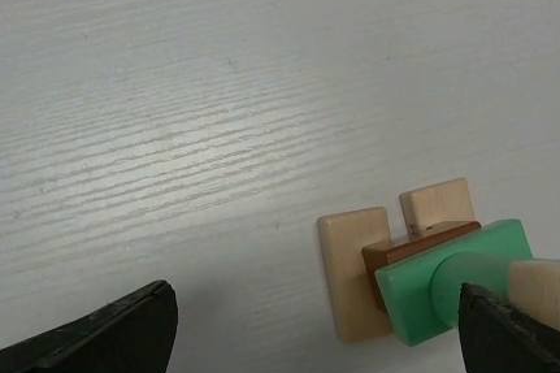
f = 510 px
Are my fingertips within 48 millimetres of the pale tan block at (344, 231)? (yes/no)
Answer: no
In this image, how far are the gripper's fingertips from the mint green block at (422, 285) (millimetres)?
Answer: 55
